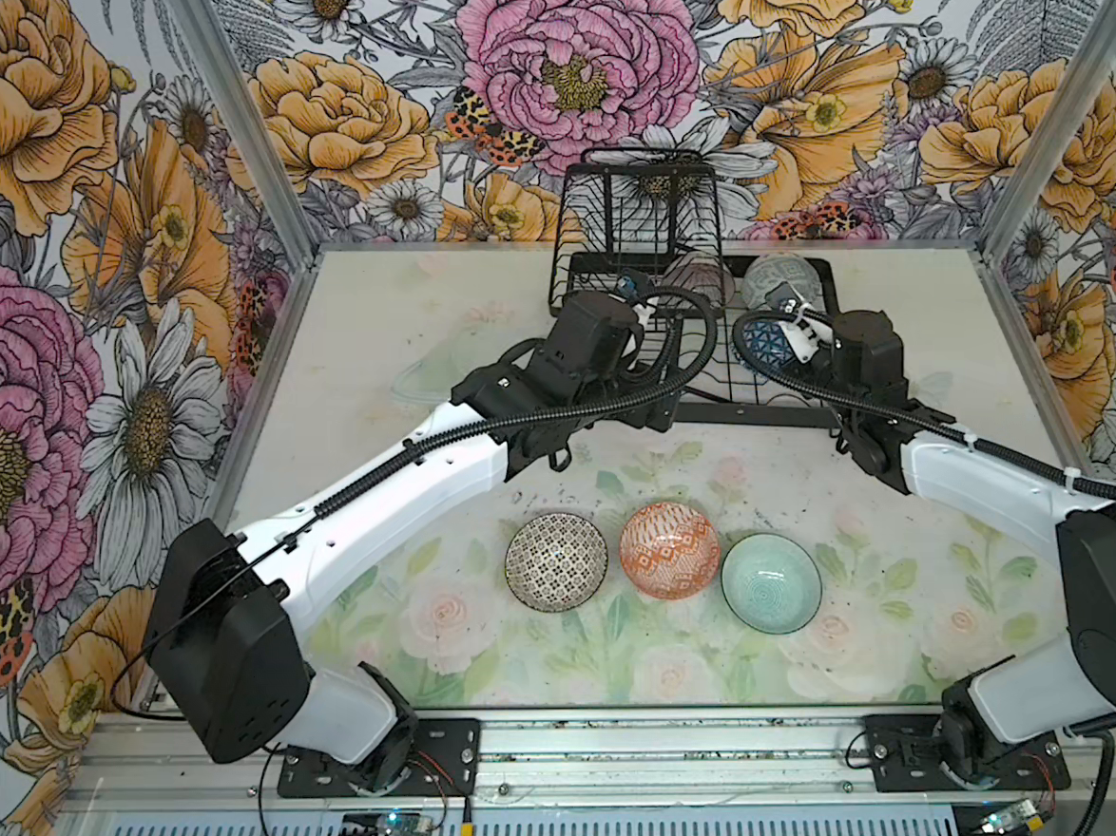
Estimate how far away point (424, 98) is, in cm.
105.9
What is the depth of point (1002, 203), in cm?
120.4
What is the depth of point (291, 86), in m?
1.042
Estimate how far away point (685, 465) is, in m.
0.978
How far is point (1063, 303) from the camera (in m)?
1.099
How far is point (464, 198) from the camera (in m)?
1.200
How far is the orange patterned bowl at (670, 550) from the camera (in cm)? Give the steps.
Actual size: about 11.8 cm
Opposite edges: (635, 585), (706, 515)
Size in the image = sqrt((706 - 635)^2 + (585 - 515)^2) = 100 px
Focal length: about 720 px
Distance = focal length * actual size / size in the image = 720 * 11.8 / 100 = 85.0 cm
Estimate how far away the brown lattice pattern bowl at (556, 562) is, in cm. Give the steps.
Actual size: about 11.9 cm
Opposite edges: (520, 598), (593, 525)
Size in the image = sqrt((593 - 520)^2 + (598 - 525)^2) = 103 px
Distance = focal length * actual size / size in the image = 720 * 11.9 / 103 = 83.2 cm
